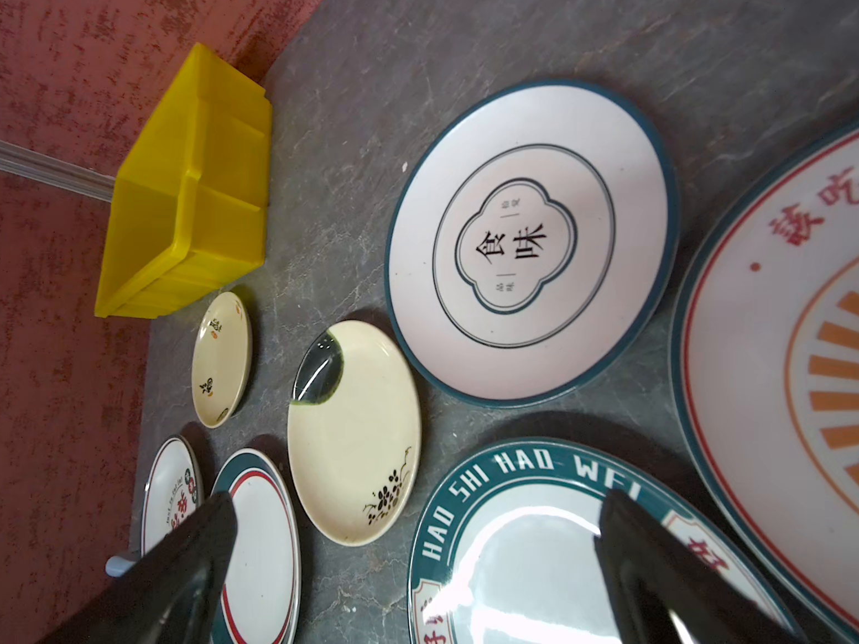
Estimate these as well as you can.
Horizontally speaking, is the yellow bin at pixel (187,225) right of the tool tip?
No.
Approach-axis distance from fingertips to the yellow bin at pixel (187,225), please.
30.5 cm.
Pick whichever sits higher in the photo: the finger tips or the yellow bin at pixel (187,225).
The yellow bin at pixel (187,225).
